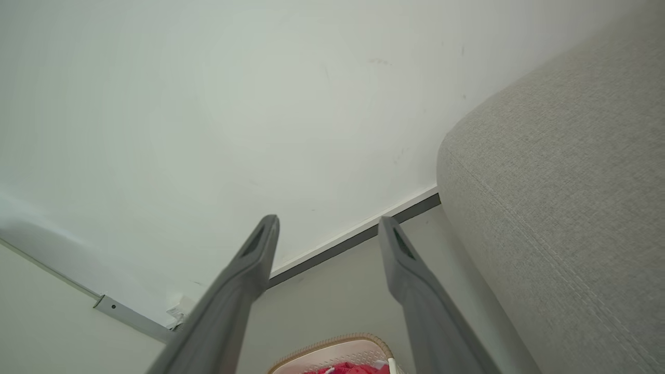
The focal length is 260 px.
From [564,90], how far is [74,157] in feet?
3.356

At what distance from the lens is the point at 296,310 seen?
80.6 centimetres

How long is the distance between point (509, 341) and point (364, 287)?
0.354 meters

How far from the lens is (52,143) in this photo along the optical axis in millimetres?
626

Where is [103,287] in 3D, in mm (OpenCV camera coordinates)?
(-886, 314, 958)

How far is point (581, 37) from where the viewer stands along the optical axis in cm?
50.6

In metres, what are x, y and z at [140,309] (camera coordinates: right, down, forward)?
(-0.798, 0.431, 1.038)

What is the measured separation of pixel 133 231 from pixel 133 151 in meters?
0.294

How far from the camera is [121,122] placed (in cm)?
60.5

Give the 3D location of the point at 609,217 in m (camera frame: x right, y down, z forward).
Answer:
(0.205, 0.008, 0.174)

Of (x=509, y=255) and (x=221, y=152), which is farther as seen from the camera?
(x=221, y=152)

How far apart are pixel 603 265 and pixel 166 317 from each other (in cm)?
134.6

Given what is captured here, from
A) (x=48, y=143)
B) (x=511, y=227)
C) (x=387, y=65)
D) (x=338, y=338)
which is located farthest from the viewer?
(x=48, y=143)

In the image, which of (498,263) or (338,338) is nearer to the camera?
(498,263)

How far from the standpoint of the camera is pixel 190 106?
0.587 metres

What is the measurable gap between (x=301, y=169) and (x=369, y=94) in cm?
25.4

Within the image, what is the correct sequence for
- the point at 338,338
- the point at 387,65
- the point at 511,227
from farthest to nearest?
the point at 387,65
the point at 338,338
the point at 511,227

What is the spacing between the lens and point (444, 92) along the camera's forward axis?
57.7 centimetres

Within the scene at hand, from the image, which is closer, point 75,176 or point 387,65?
point 387,65

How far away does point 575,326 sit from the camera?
0.176 meters

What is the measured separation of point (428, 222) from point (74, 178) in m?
1.018

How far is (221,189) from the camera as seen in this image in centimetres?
71.8

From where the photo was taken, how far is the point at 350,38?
0.516 m
